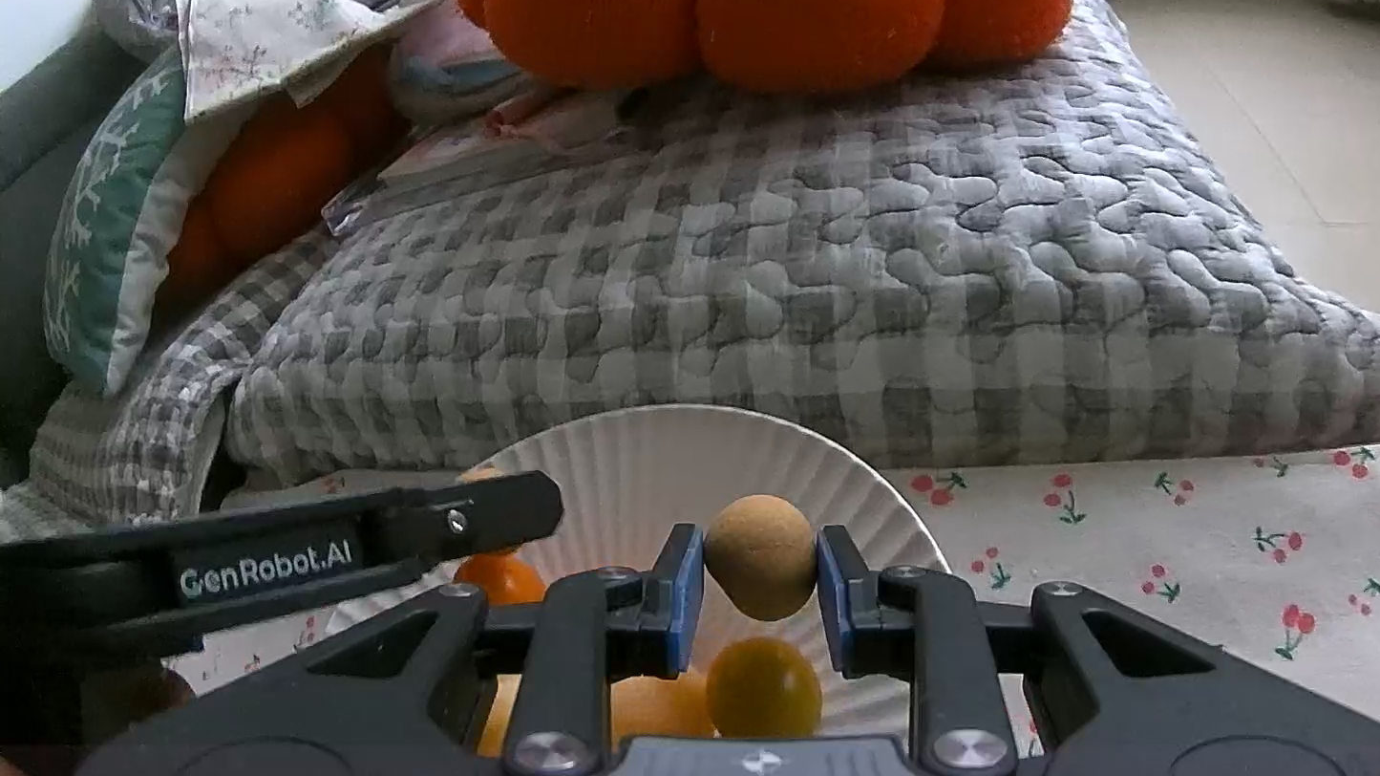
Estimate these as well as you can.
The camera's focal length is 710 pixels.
Query: Jaw opening for the brown fruit at x=761, y=546? A rough figure will do.
Result: 0.02 m or so.
Query: Find which of the brown fruit at x=761, y=546 and the white ribbed plate lies farther from the camera.
Result: That's the white ribbed plate.
